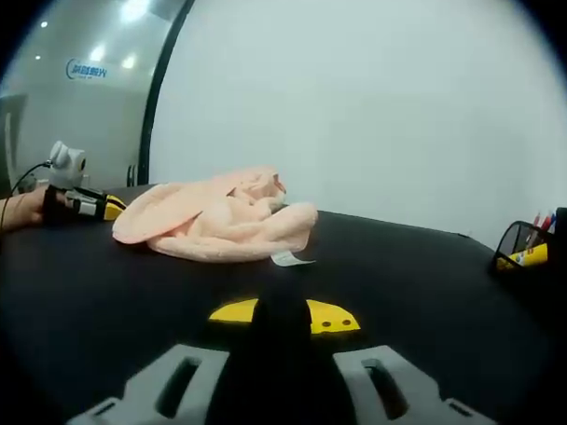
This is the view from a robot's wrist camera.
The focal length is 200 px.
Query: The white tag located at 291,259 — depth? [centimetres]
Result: Estimated at 22.2 centimetres.
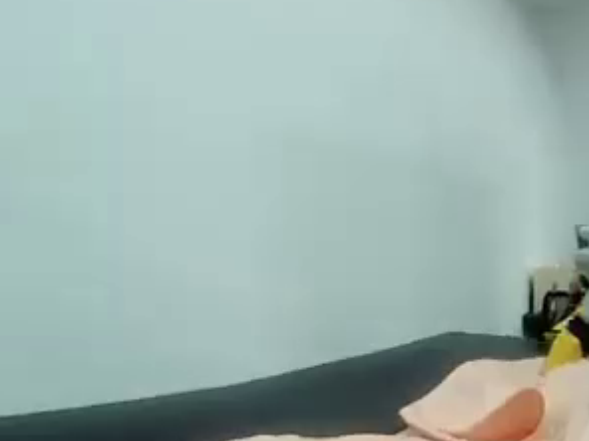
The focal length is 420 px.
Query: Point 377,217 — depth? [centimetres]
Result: Estimated at 78.8 centimetres.
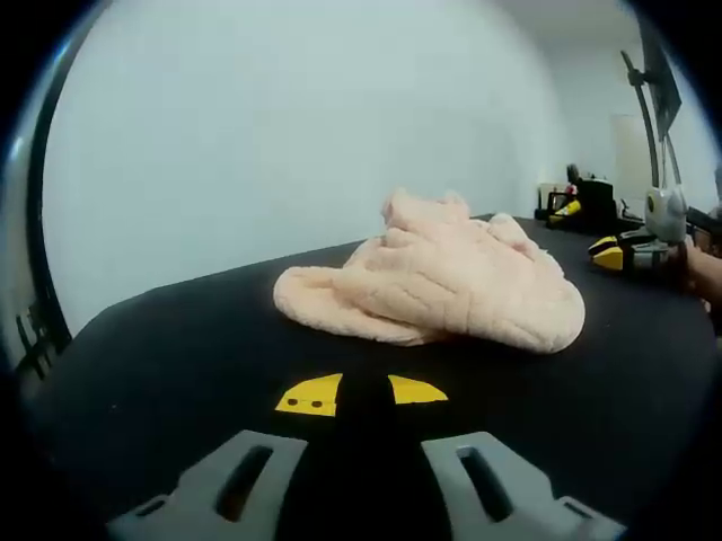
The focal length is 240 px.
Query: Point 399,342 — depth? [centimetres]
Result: Estimated at 14.8 centimetres.
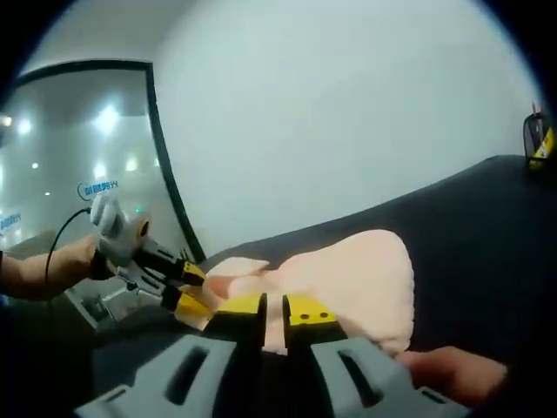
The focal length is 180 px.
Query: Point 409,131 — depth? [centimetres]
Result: Estimated at 37.2 centimetres.
